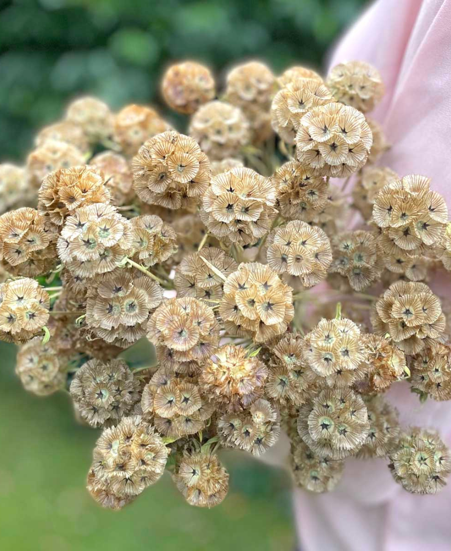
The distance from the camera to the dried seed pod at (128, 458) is 0.450 m.
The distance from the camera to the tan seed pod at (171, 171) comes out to 0.477 m.
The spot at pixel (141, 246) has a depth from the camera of 0.478 m.
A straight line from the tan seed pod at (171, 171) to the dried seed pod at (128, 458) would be 0.158 m long.
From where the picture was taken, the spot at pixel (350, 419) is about 0.465 m away.
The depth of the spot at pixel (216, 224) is 0.473 m.
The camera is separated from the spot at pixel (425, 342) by 0.485 m.
